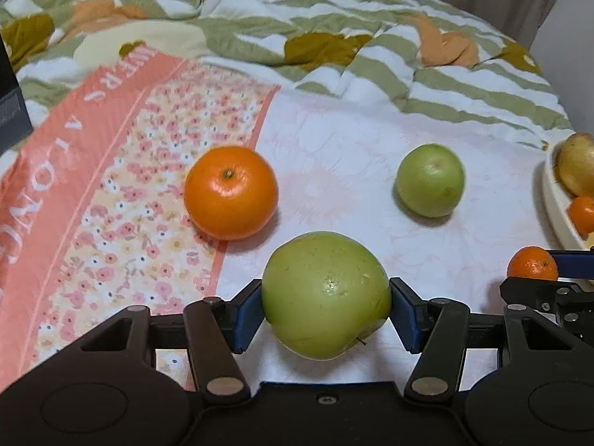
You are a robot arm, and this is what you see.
The width of the green apple located at (326, 294) is 4.8 centimeters.
Checking the striped quilt located at (267, 15) against the white bowl located at (556, 197), the one with less depth is the white bowl.
Side to side, the width of the big orange located at (230, 193) is about 5.6 centimeters.
From where the picture was taken, the big orange located at (230, 193) is about 18.9 centimeters away.
